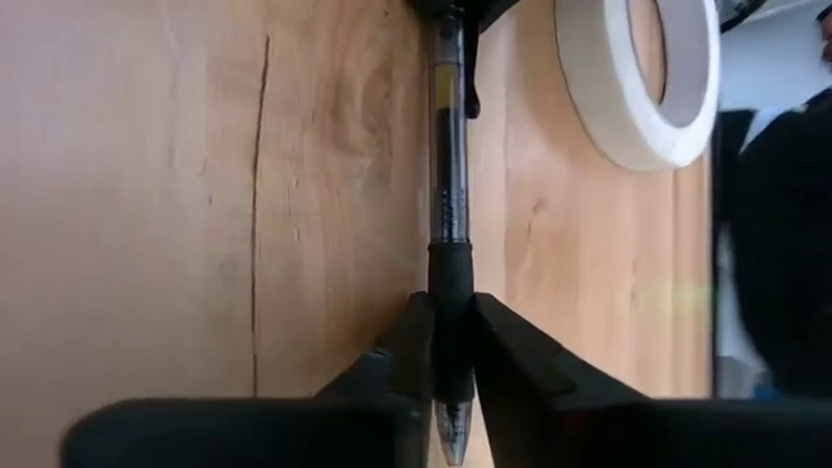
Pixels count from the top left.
Euclidean distance, fingertips → the pen at 447,195? [millimetres] Reply in plain English.
30 millimeters from the fingertips.
